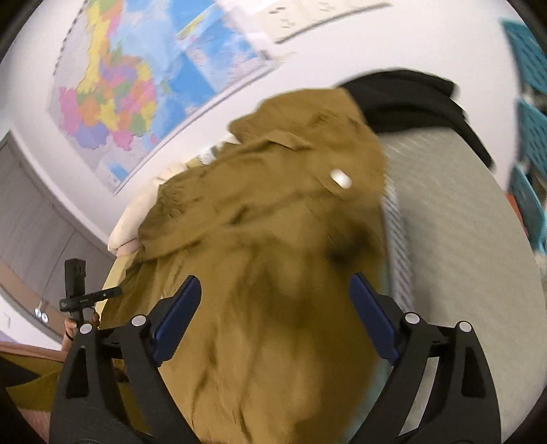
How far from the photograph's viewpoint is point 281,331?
14.9cm

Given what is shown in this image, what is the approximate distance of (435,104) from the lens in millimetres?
206

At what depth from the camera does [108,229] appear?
112.5 cm

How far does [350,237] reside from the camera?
0.580 ft

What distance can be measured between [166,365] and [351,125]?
1.070 ft

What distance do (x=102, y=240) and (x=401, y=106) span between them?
1.907 metres

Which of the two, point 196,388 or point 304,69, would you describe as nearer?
point 196,388

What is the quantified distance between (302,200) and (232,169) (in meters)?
0.134

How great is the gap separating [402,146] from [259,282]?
244mm

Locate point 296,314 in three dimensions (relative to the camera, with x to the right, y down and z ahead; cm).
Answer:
(1.6, 7.3, 15.6)

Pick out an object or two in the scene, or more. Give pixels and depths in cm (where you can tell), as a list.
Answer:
- black garment [410, 99]: 21.6 cm
- grey patterned cover [462, 222]
- map [113, 96]
- shirt [274, 239]: 20.9 cm

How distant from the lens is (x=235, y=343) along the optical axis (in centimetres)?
15.4

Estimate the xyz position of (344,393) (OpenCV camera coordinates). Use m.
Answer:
(0.046, 0.114, 0.100)

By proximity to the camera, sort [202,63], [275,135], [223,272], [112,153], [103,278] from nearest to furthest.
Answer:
[223,272] → [275,135] → [202,63] → [112,153] → [103,278]

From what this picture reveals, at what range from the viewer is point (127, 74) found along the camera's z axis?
364 millimetres

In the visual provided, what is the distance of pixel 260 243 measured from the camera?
0.715ft

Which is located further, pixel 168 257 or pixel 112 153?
pixel 112 153

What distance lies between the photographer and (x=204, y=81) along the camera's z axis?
395mm
